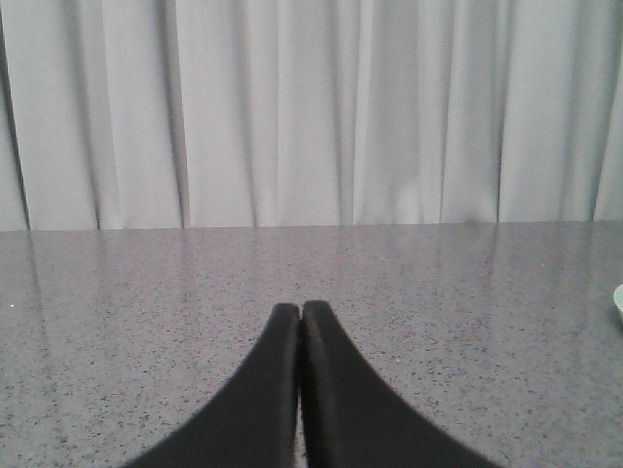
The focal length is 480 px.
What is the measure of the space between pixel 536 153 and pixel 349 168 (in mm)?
288

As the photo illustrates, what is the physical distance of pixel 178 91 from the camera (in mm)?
731

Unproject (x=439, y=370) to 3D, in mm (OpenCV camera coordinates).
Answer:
(107, 120, 367)

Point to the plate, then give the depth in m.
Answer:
(618,305), 0.440 m

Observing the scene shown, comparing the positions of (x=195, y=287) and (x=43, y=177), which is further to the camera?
(x=43, y=177)

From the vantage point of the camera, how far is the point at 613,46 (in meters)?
0.728

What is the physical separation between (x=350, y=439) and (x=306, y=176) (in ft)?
2.284

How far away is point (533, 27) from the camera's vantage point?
710 mm

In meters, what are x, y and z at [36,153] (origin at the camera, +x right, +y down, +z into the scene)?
(-0.396, -0.091, 0.739)

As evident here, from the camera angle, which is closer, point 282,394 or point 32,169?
point 282,394

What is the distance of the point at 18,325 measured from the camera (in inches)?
18.04

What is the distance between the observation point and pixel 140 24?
0.693 m

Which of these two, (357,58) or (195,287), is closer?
(195,287)

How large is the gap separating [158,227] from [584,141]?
2.253ft

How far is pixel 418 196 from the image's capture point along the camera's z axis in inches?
30.67

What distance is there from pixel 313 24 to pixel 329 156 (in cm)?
19.2

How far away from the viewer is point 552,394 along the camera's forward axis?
1.103 ft

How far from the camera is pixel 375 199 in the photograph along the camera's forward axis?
30.09 inches
